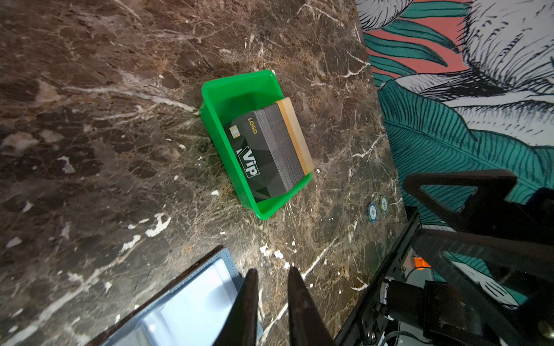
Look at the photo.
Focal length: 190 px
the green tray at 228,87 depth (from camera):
19.3 centimeters
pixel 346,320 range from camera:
31.3 centimeters
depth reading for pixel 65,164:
13.9 centimeters
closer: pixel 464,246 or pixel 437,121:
pixel 464,246
